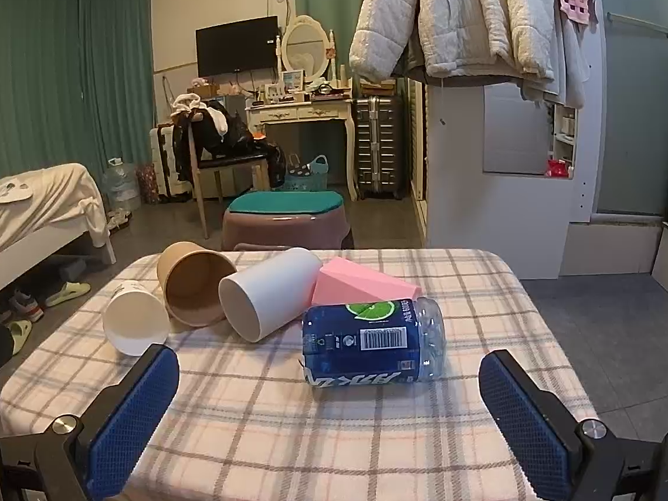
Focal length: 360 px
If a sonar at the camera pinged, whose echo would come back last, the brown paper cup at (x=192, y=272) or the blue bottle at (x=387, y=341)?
The brown paper cup
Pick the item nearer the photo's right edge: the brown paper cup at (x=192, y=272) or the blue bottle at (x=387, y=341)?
The blue bottle
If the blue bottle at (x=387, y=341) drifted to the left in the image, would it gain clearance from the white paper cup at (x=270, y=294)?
No
